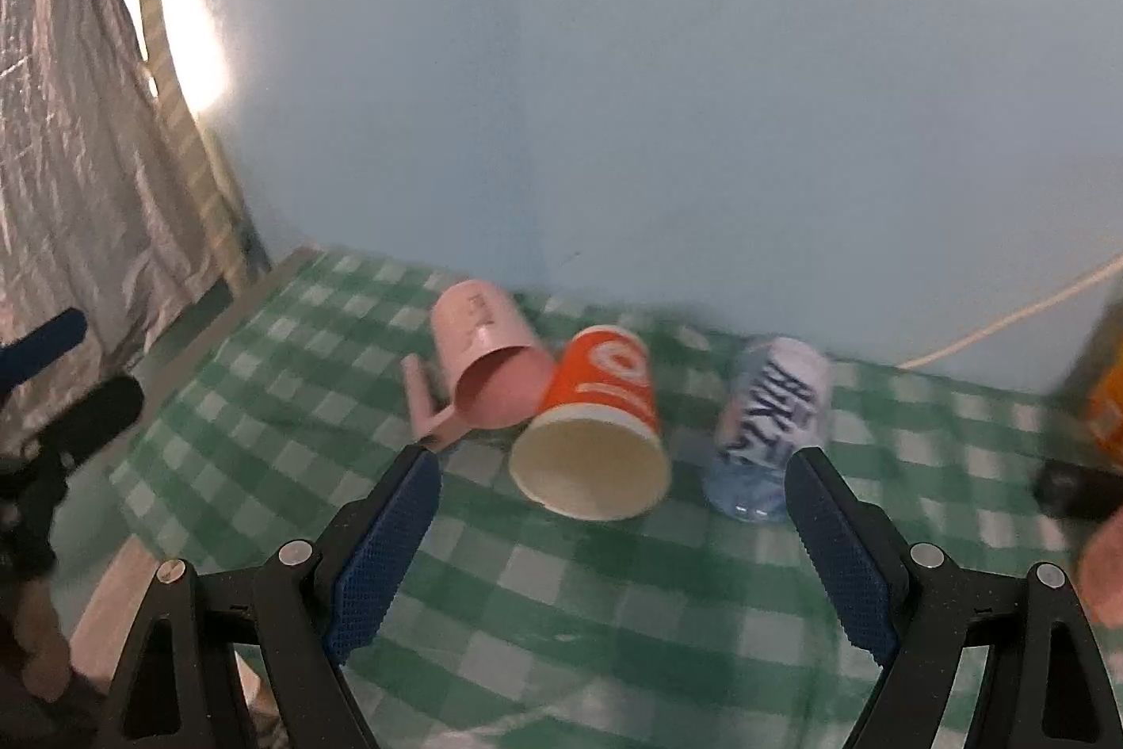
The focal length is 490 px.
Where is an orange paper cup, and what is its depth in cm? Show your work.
Position in the image: (592, 456)
Edges: (545, 396), (669, 463)
Apparent size = sqrt((669 - 545)^2 + (463 - 396)^2) = 141 px
Actual size ≈ 7.7 cm
Depth = focal length * actual size / apparent size = 490 * 7.7 / 141 = 26.8 cm
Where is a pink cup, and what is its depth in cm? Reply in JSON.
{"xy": [473, 323], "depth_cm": 31.7}
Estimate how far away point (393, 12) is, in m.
0.321
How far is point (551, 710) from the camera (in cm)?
19.2
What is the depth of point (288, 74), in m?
0.393
